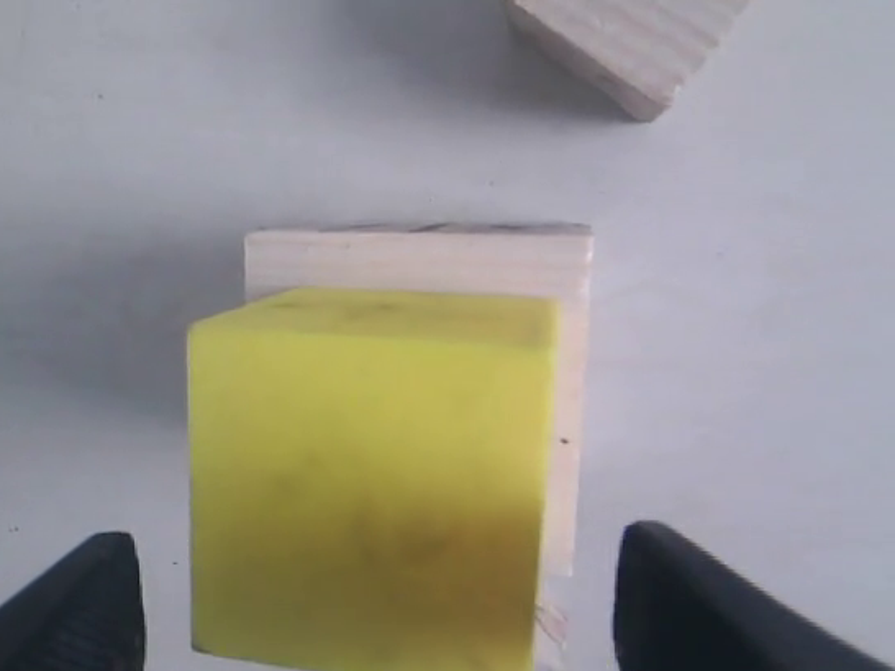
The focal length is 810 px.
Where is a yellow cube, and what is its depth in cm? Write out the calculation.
Pixel: (372, 427)
Endpoints: (193, 479), (544, 502)
Span in pixels = √((544 − 193)² + (502 − 479)²) = 352 px
Actual span ≈ 5.7 cm
Depth = focal length × actual span / span in pixels = 810 × 5.7 / 352 = 13.1 cm
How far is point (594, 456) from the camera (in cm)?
26.3
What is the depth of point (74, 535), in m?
0.32
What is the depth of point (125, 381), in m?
0.30
